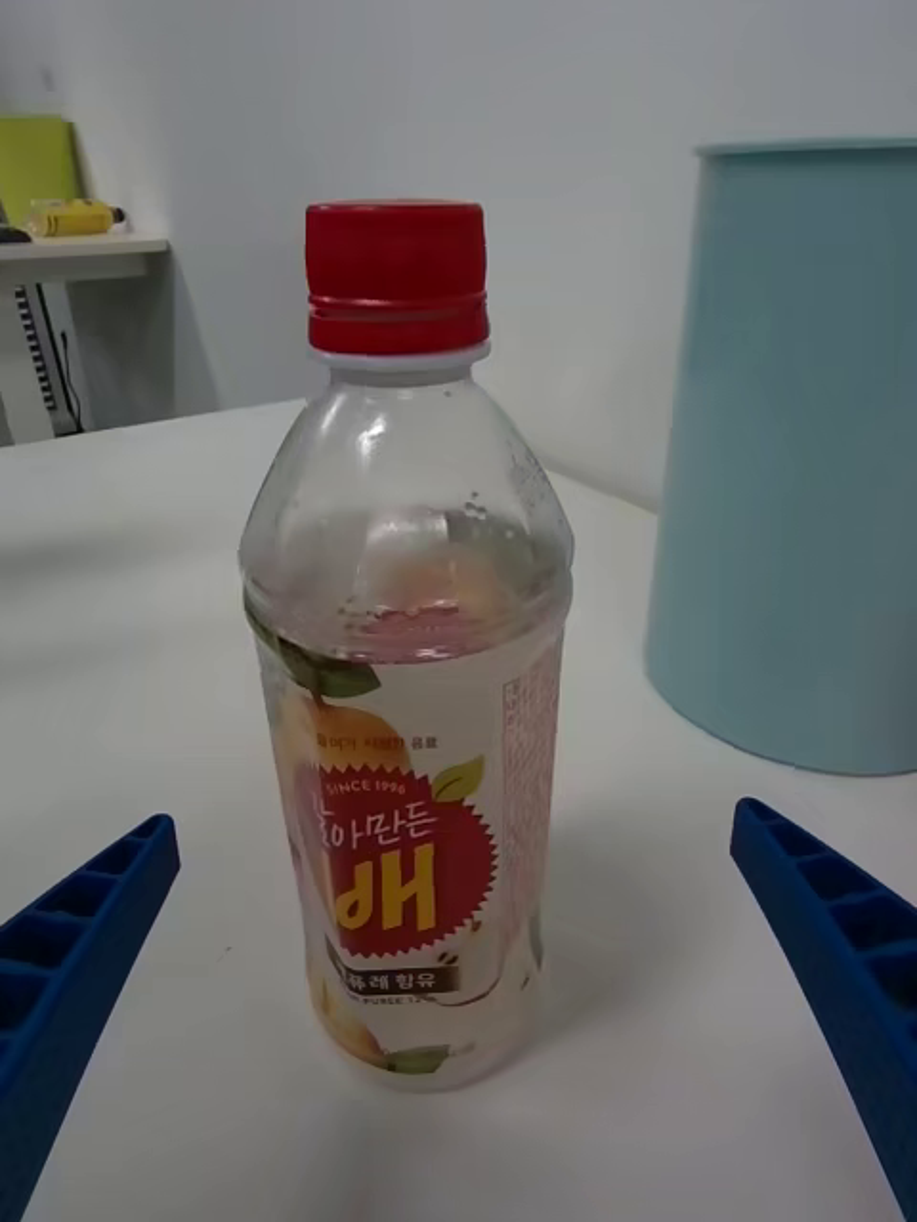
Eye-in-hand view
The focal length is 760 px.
Question: Would a 11 centimetres slot accommodate the bottle widthwise? Yes or no?
Answer: Yes.

